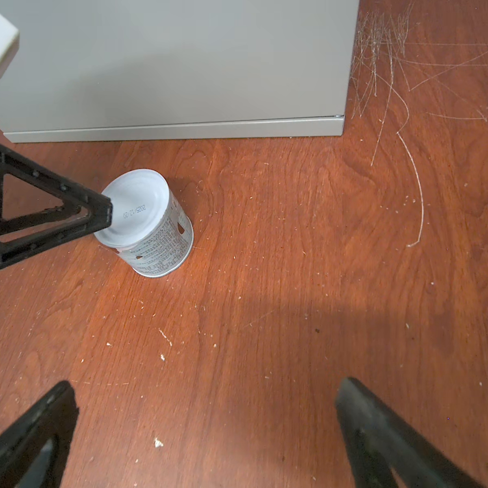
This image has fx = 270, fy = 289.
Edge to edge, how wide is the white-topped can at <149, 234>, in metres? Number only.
0.067
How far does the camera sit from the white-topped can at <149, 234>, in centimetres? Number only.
21.8
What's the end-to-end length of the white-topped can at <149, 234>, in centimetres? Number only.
9.5
